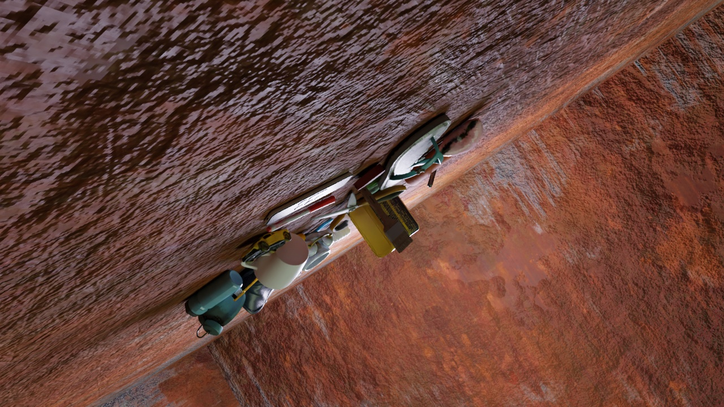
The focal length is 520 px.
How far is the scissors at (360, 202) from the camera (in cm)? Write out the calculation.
Edge pixels: (313, 229), (405, 187)
Real size parallel to the image plane ≈ 20.9 cm
Size in pixels = √((405 - 313)² + (229 - 187)²) = 101 px
Distance = focal length · real size / size in pixels = 520 · 20.9 / 101 = 107.6 cm
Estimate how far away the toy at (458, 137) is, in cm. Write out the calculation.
Edge pixels: (440, 152), (482, 124)
Real size parallel to the image plane ≈ 10.0 cm
Size in pixels = √((482 - 440)² + (152 - 124)²) = 50 px
Distance = focal length · real size / size in pixels = 520 · 10.0 / 50 = 104.0 cm
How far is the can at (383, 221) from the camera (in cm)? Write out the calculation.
Edge pixels: (360, 190), (383, 257)
Real size parallel to the image plane ≈ 16.2 cm
Size in pixels = √((383 - 360)² + (257 - 190)²) = 71 px
Distance = focal length · real size / size in pixels = 520 · 16.2 / 71 = 118.6 cm
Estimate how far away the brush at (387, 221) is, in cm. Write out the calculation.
Edge pixels: (363, 187), (406, 248)
Real size parallel to the image plane ≈ 13.2 cm
Size in pixels = √((406 - 363)² + (248 - 187)²) = 75 px
Distance = focal length · real size / size in pixels = 520 · 13.2 / 75 = 91.5 cm
